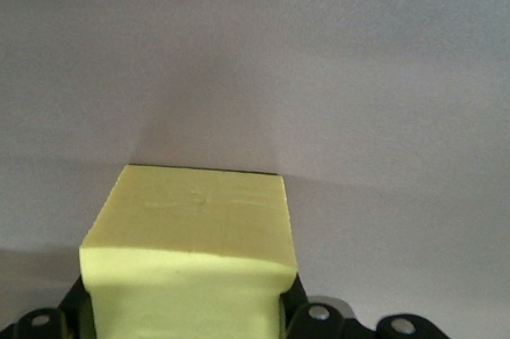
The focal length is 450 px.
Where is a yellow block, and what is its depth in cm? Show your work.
Location: (188, 257)
Edge pixels: (83, 275), (294, 275)
Apparent size = 294 - 83 = 211 px
Real size ≈ 6.1 cm
Depth = focal length * real size / apparent size = 450 * 6.1 / 211 = 13.0 cm
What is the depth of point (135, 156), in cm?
17.5
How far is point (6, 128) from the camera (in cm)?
17.2
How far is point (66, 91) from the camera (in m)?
0.165
